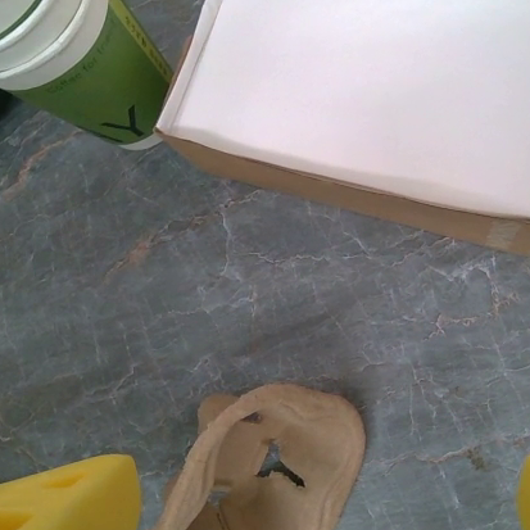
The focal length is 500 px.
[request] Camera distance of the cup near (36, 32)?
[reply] About 0.212 m
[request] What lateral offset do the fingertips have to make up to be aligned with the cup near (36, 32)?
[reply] 0.124 m left
